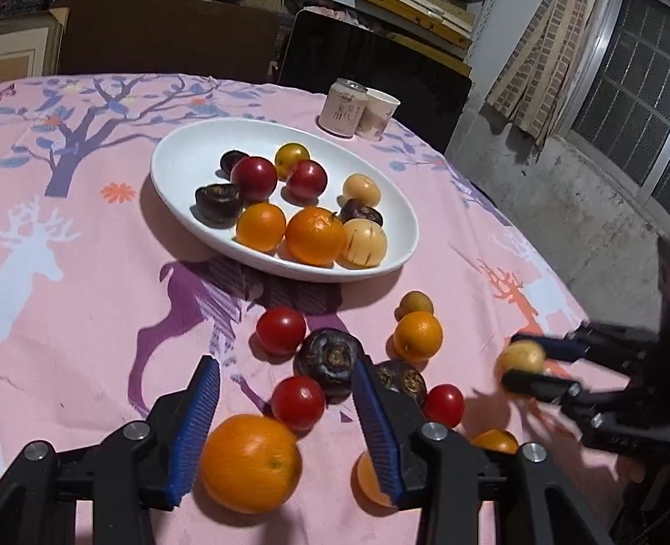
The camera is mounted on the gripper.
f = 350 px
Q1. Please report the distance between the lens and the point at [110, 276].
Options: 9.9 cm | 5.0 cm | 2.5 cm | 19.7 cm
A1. 19.7 cm

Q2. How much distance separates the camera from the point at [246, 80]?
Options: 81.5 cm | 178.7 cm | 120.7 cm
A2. 120.7 cm

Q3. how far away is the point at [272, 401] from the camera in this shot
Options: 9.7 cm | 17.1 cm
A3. 17.1 cm

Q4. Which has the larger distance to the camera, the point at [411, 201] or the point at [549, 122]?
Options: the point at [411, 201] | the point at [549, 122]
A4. the point at [549, 122]

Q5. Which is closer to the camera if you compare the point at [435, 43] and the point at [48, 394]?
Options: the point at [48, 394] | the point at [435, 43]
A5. the point at [48, 394]

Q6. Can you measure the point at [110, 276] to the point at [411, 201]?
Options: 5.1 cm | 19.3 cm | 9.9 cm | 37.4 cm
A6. 37.4 cm

